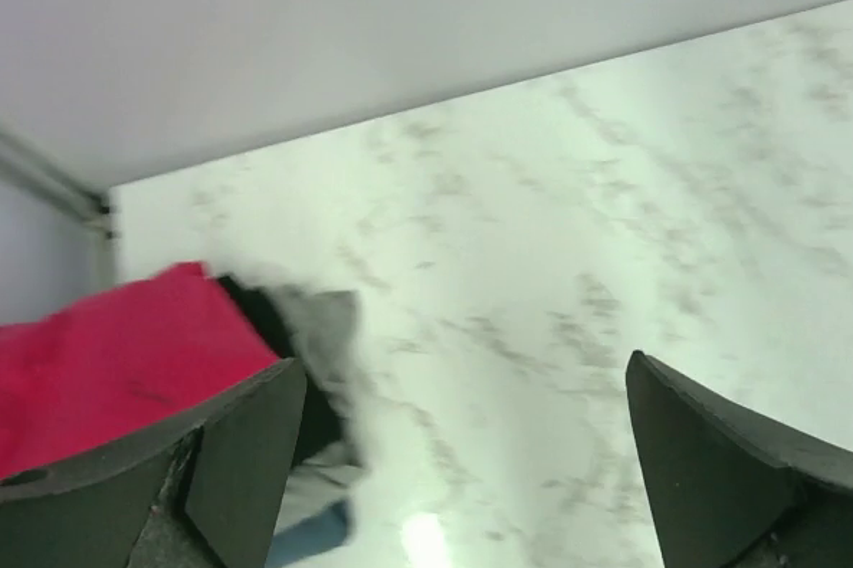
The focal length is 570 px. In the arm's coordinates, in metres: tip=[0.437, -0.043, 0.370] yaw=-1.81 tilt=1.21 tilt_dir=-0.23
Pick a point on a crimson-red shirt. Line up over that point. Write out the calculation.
Crimson-red shirt: pixel (115, 357)
Spot straight below the gripper: (487, 456)
Error right in the image ≈ -0.254 m
Error up in the image ≈ 0.059 m
Image right, in the arm's axes = (cos(yaw), sin(yaw)) = (cos(-1.81), sin(-1.81)) = (-0.237, -0.972)
Image up, in the arm's axes = (-sin(yaw), cos(yaw)) = (0.972, -0.237)
Move = error right × image right + error up × image up = -0.254 × (-0.237, -0.972) + 0.059 × (0.972, -0.237) = (0.118, 0.233) m
Goal = tip + move = (0.437, -0.043) + (0.118, 0.233) = (0.555, 0.190) m
Length of the move = √(0.118² + 0.233²) = 0.261 m
Lined up before moving (within 0.02 m)? 0.261 ≥ 0.02, so no
